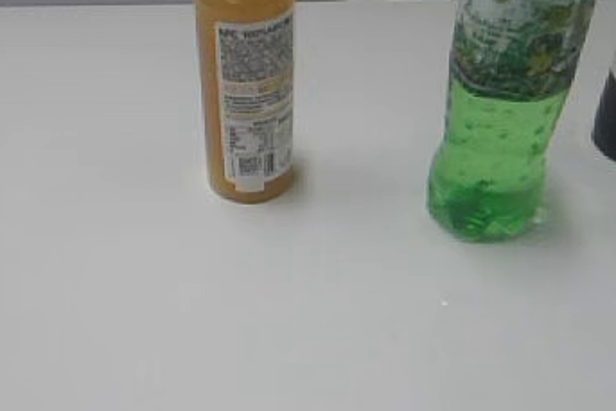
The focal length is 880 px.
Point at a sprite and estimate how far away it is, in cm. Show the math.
Location: (509, 74)
Opposite edges: (449, 57), (573, 78)
Apparent span = √((573 − 449)² + (78 − 57)²) = 126 px
Physical span ≈ 5.8 cm
Depth = focal length × physical span ÷ apparent span = 880 × 5.8 ÷ 126 = 40.5 cm
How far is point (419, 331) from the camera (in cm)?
45.2
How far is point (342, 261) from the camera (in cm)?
48.9
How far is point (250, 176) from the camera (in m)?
0.504
